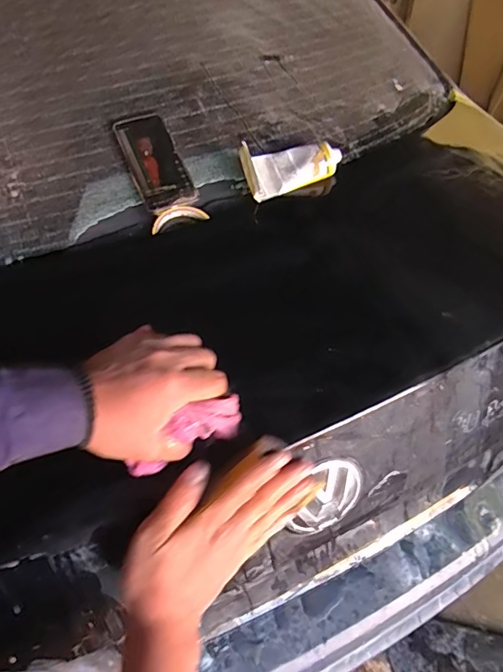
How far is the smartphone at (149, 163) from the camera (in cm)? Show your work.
Opposite edges: (132, 117), (174, 205)
Real size across the view ~ 14.2 cm
Size in pixels = sqrt((174 - 132)**2 + (205 - 117)**2) = 98 px
Focal length ~ 460 px
Depth = focal length * real size / size in pixels = 460 * 14.2 / 98 = 66.7 cm
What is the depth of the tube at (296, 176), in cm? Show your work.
Opposite edges: (238, 156), (342, 157)
Real size across the view ~ 15.4 cm
Size in pixels = sqrt((342 - 238)**2 + (157 - 156)**2) = 104 px
Depth = focal length * real size / size in pixels = 460 * 15.4 / 104 = 68.1 cm
